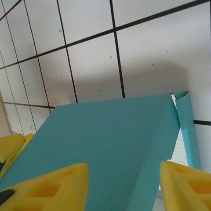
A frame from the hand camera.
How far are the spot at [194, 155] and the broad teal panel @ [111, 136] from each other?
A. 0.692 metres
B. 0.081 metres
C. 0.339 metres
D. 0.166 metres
B.
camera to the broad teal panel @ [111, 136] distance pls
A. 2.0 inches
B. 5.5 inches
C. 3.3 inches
B.
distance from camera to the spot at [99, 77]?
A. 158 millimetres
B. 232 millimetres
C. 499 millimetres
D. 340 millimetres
B.
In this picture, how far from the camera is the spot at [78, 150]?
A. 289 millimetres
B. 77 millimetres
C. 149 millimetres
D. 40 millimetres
C.
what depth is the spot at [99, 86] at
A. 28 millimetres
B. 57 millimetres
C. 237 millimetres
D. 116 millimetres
C.
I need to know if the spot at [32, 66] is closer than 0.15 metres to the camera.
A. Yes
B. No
B.
